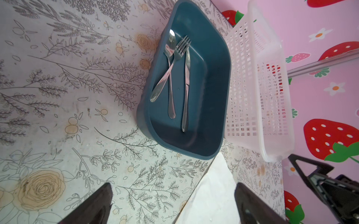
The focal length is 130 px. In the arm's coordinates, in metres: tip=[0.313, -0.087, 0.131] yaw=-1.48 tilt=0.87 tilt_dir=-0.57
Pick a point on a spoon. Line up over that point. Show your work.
Spoon: pixel (170, 43)
Where the gripper would land: (125, 165)
Offset right in the picture ≈ 0.064 m
Offset up in the picture ≈ 0.211 m
Picture right, in the arm's axes = (cos(yaw), sin(yaw)) = (cos(-1.48), sin(-1.48)) = (0.091, -0.996)
Picture up, in the arm's axes = (-sin(yaw), cos(yaw)) = (0.996, 0.091)
Move = offset right × picture right + offset up × picture up = 0.064 × (0.091, -0.996) + 0.211 × (0.996, 0.091) = (0.216, -0.045) m
Goal = tip + move = (0.313, -0.087) + (0.216, -0.045) = (0.529, -0.132) m
Distance to move = √(0.216² + (-0.045)²) = 0.221 m
Lined up before the move (within 0.02 m)? 0.221 ≥ 0.02, so no
